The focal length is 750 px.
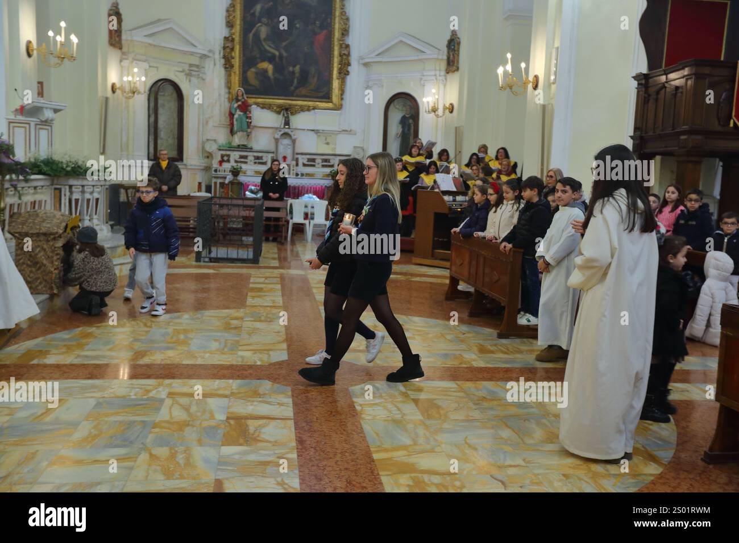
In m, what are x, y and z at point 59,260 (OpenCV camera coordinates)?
(-3.22, -0.11, 7.81)

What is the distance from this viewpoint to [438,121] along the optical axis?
21.2m

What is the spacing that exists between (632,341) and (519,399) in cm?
138

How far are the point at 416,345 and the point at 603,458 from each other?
296 cm

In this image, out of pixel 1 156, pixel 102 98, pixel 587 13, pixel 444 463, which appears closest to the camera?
pixel 444 463

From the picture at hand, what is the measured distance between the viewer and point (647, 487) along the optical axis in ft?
12.9

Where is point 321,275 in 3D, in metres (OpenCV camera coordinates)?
(-0.71, 0.06, 11.08)

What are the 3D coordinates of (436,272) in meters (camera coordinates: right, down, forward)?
(1.06, 0.02, 11.83)

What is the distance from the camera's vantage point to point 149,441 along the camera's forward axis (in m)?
4.29

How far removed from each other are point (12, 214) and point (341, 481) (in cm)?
615

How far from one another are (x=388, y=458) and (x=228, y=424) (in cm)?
109

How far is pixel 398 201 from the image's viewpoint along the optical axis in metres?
5.26

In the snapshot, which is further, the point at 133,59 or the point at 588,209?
the point at 133,59

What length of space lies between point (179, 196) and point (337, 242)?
10285 mm

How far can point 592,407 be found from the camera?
13.8ft

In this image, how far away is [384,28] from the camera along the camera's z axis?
70.8 feet

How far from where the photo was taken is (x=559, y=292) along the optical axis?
651cm

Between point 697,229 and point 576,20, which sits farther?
point 576,20

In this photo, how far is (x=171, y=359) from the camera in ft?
20.0

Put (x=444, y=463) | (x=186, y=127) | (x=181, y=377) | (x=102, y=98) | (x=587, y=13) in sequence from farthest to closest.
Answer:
(x=186, y=127) → (x=102, y=98) → (x=587, y=13) → (x=181, y=377) → (x=444, y=463)

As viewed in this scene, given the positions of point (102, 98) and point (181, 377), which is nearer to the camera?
point (181, 377)

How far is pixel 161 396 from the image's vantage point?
5125mm

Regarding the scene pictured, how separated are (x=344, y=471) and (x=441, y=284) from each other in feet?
22.5
